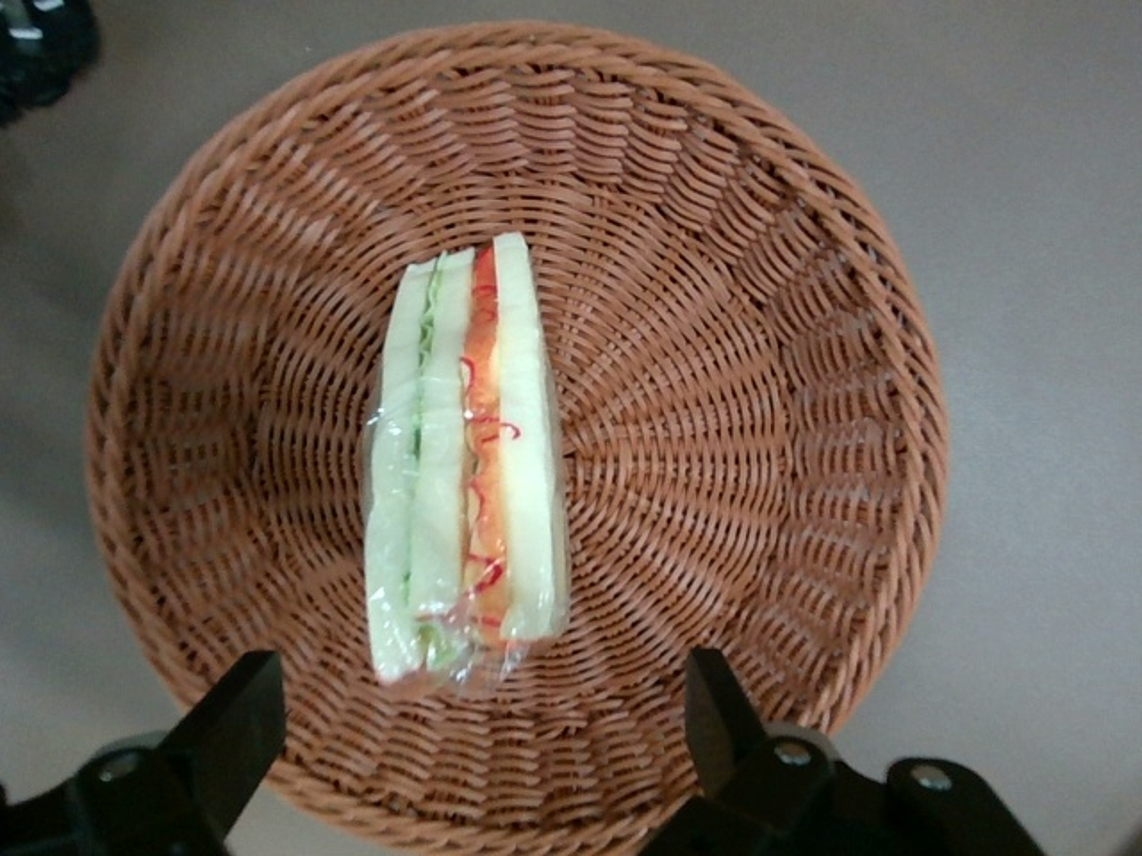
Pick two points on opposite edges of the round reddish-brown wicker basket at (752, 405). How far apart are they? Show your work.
Physical size ~ 29.3 cm
Edge pixels: (146, 652), (877, 217)
Size in the image = sqrt((877 - 146)**2 + (652 - 217)**2) = 851 px
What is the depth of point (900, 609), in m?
0.24
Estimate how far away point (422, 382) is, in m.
0.21
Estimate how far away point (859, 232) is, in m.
0.22
